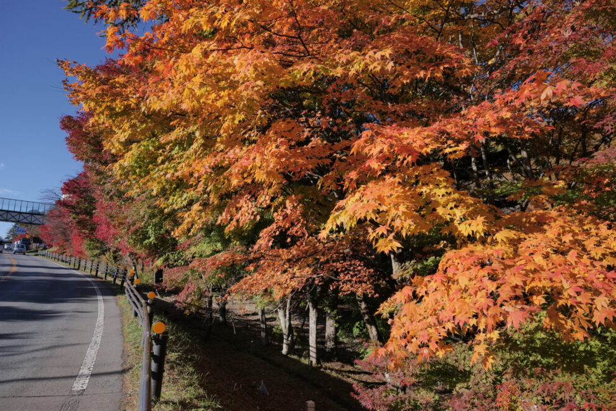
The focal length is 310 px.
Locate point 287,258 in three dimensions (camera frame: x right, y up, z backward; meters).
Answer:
(-0.57, -1.46, -8.60)

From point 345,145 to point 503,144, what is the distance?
6.78 m

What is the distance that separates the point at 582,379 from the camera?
560cm

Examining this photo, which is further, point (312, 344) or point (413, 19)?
point (312, 344)

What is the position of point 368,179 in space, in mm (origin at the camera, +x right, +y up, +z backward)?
(1233, 520, -6282)

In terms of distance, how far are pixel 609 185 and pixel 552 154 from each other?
6080 millimetres

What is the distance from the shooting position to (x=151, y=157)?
10.8 m

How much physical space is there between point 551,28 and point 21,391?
1146cm

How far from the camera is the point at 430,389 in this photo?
7253mm

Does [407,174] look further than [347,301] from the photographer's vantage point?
No

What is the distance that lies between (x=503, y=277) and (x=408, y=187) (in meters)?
1.72

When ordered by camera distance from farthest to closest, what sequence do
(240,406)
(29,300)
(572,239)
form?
(29,300) → (240,406) → (572,239)

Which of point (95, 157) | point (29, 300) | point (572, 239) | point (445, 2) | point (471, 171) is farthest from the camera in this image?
point (95, 157)

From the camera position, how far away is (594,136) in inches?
449

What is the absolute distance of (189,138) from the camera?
9.04 metres

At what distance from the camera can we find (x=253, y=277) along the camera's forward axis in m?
9.01

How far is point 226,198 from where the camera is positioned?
32.6ft

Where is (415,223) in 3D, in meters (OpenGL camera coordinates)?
(1.56, -0.26, -4.48)

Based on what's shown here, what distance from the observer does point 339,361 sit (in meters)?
14.4

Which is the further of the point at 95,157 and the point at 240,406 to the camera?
the point at 95,157

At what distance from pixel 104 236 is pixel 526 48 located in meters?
23.0

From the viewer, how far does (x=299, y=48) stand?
20.6 feet

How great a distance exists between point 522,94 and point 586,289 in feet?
8.28
